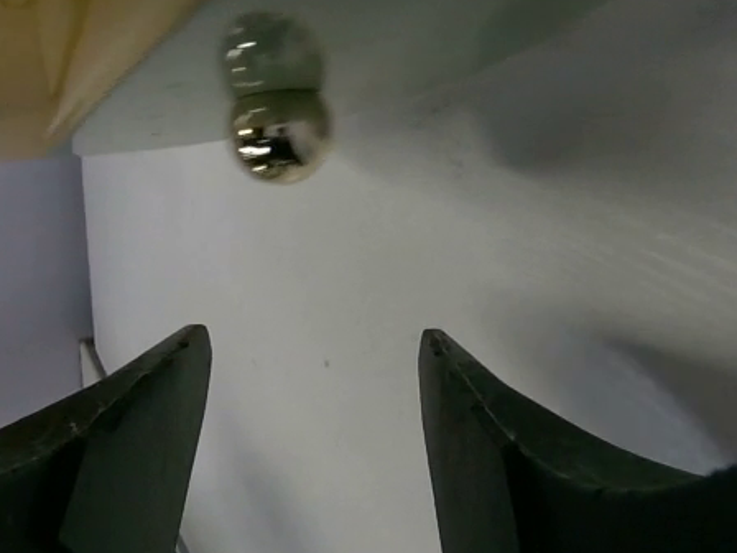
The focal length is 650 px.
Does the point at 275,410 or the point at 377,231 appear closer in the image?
the point at 377,231

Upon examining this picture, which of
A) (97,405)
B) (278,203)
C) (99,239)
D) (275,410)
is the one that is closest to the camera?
(97,405)

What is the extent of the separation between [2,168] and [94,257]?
13.7 centimetres

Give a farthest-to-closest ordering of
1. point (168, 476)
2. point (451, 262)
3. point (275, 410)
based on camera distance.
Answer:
point (275, 410)
point (451, 262)
point (168, 476)

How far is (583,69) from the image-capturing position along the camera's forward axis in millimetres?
144

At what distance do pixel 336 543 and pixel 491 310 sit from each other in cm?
15.3

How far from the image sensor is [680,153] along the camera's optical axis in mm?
128

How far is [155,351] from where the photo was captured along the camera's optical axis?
0.13m

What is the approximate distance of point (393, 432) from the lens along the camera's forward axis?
228mm

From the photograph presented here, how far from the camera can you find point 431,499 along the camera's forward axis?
0.21 metres

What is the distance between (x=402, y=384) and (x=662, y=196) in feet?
0.37

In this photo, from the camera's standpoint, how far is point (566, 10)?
132 millimetres

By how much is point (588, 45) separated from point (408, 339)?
10.7 cm

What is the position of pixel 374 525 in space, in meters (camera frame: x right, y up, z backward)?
(0.002, -0.095, -0.249)

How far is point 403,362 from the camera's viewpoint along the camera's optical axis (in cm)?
21.7

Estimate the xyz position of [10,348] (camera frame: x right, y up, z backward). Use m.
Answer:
(-0.425, -0.085, -0.745)

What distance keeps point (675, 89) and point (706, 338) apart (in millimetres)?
49

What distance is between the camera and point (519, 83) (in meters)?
0.16

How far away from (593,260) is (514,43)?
5.2 cm

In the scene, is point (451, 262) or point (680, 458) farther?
point (451, 262)

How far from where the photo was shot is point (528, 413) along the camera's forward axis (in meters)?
0.10

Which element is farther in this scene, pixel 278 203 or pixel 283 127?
pixel 278 203

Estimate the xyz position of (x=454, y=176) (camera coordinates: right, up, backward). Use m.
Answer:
(0.024, 0.028, -0.183)
